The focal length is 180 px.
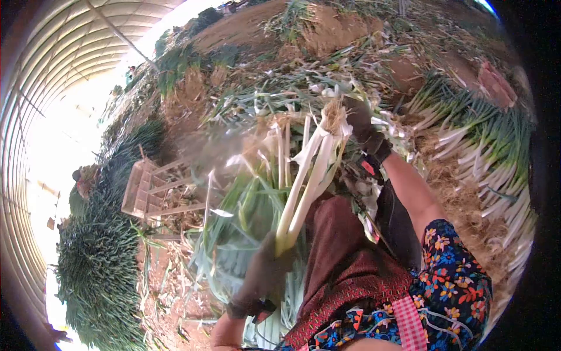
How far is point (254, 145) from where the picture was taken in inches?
31.47

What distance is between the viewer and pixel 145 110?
2.717 meters

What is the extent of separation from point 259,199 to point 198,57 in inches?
82.50

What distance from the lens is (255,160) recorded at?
768mm

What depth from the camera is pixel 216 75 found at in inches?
71.27

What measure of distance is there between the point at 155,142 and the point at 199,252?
1.579 m

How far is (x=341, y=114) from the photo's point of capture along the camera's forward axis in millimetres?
352

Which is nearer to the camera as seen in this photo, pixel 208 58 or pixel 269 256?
pixel 269 256

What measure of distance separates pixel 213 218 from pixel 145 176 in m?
0.908

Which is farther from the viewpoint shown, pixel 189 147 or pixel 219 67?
pixel 219 67

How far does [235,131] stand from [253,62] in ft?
3.637

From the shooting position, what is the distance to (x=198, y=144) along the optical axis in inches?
57.94

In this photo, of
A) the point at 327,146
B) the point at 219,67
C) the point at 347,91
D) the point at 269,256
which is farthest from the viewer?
the point at 219,67

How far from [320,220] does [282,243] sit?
256 millimetres

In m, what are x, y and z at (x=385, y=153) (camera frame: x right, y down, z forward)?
(0.247, -0.031, 0.320)

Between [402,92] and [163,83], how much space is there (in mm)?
2542

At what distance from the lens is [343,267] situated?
38.5 cm

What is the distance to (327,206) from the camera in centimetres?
53.9

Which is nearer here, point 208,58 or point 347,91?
point 347,91

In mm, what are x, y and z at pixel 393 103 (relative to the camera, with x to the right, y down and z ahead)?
(906, -471, 1004)

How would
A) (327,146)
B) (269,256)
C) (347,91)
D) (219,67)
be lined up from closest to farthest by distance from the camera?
(269,256) < (327,146) < (347,91) < (219,67)

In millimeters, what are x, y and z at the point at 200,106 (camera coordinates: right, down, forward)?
(-764, -699, 1830)

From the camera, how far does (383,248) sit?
40.4 centimetres
